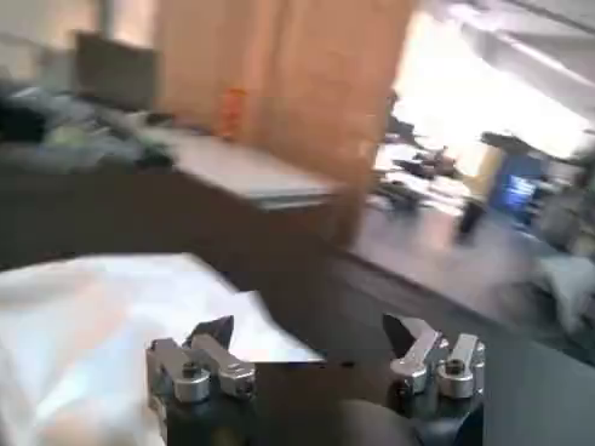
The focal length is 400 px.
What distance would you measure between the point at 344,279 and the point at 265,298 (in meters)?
0.147

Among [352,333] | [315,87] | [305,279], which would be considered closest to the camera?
[352,333]

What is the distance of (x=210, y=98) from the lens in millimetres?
1622

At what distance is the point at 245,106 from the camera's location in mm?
1551

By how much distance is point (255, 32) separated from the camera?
4.862ft

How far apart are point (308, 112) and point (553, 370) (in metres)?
1.157

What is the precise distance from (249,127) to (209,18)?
1.506 feet

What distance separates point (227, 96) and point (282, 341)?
1.364 metres

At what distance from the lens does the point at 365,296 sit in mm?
542

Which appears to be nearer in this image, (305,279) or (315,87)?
(305,279)

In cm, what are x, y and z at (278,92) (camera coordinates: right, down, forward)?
(-7.3, -48.3, 147.6)

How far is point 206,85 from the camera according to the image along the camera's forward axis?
5.311 feet

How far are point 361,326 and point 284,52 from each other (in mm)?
1239

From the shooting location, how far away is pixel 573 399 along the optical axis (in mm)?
392

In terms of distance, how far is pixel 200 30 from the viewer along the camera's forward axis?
158.0cm

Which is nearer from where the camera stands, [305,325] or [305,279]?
[305,325]

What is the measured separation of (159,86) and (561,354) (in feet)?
5.674

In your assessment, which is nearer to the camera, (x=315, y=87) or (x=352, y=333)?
(x=352, y=333)

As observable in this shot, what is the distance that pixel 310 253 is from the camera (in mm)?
663

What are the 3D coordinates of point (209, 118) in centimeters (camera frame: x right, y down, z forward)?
(-36.8, -43.4, 164.2)

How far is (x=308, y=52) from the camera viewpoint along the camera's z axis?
1402mm

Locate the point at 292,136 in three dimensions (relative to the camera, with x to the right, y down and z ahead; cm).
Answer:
(-1.8, -31.6, 145.4)

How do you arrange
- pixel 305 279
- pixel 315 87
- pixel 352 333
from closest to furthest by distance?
pixel 352 333
pixel 305 279
pixel 315 87
